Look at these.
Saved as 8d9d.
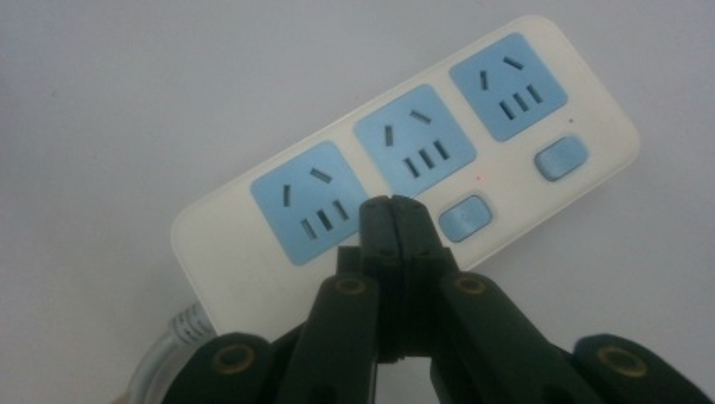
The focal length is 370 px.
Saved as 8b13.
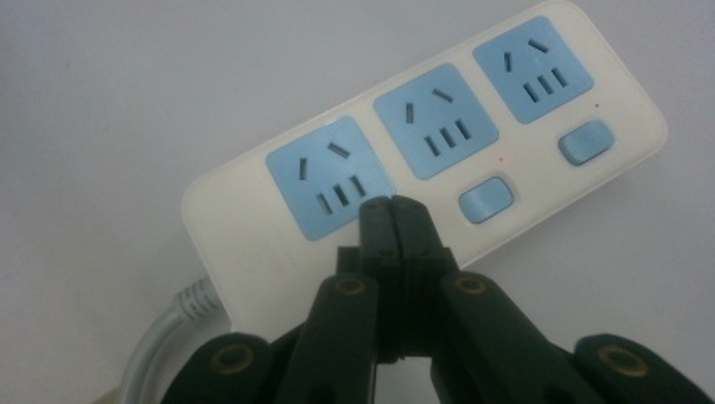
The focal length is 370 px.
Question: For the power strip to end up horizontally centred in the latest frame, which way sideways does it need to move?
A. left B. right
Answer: A

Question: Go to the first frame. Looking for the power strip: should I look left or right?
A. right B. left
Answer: A

